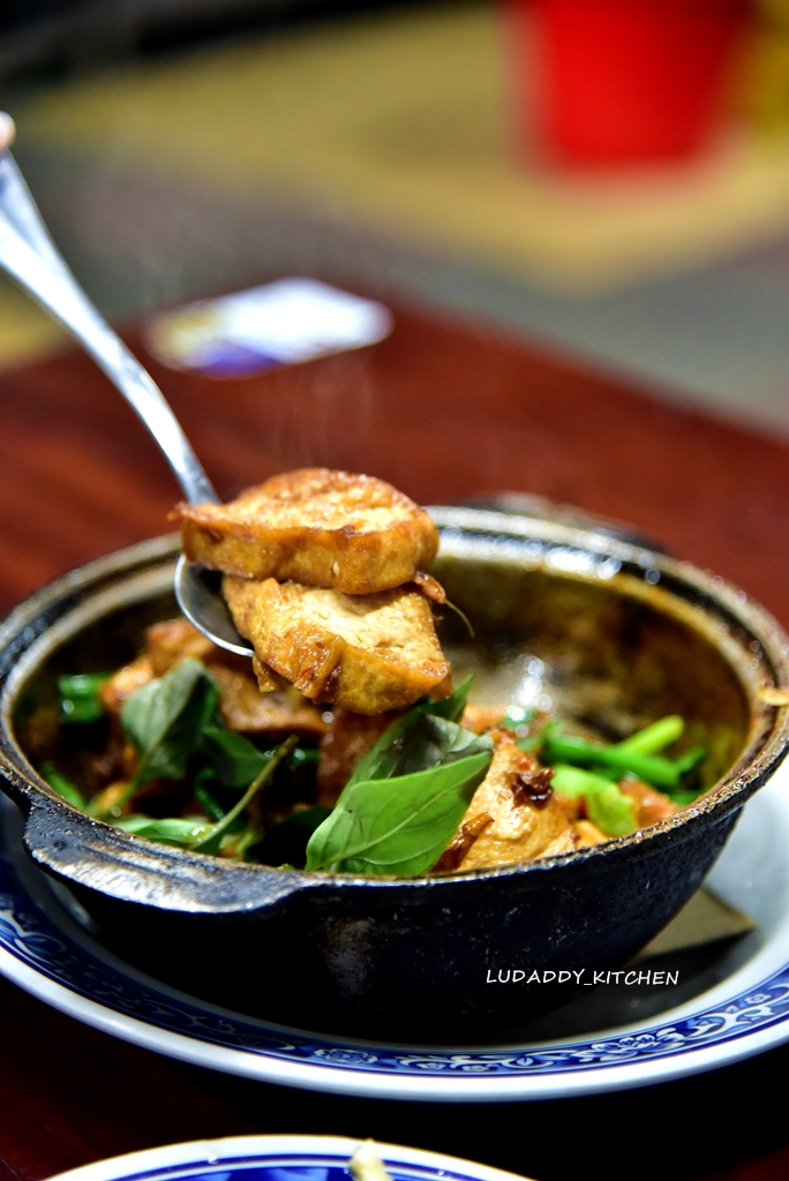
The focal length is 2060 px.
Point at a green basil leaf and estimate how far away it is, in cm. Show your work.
Position in the image: (398, 820)
Endpoints: (306, 867), (490, 756)
Apparent size = sqrt((490 - 306)^2 + (867 - 756)^2) = 215 px
Real size: about 4.4 cm
Depth = focal length * real size / apparent size = 2060 * 4.4 / 215 = 42.2 cm
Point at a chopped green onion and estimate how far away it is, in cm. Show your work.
Position in the image: (611, 759)
Endpoints: (543, 744), (679, 775)
Apparent size = sqrt((679 - 543)^2 + (775 - 744)^2) = 139 px
Real size: about 3.6 cm
Depth = focal length * real size / apparent size = 2060 * 3.6 / 139 = 53.4 cm
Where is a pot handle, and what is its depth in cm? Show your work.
Position in the image: (149, 867)
Endpoints: (23, 834), (318, 884)
Apparent size = sqrt((318 - 23)^2 + (884 - 834)^2) = 299 px
Real size: about 5.9 cm
Depth = focal length * real size / apparent size = 2060 * 5.9 / 299 = 40.6 cm
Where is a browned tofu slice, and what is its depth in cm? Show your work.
Position in the image: (313, 532)
Endpoints: (181, 527), (436, 536)
Apparent size = sqrt((436 - 181)^2 + (536 - 527)^2) = 255 px
Real size: about 5.7 cm
Depth = focal length * real size / apparent size = 2060 * 5.7 / 255 = 46.0 cm
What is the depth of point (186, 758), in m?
0.49
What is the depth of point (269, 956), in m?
0.42
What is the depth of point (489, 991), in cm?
43.0
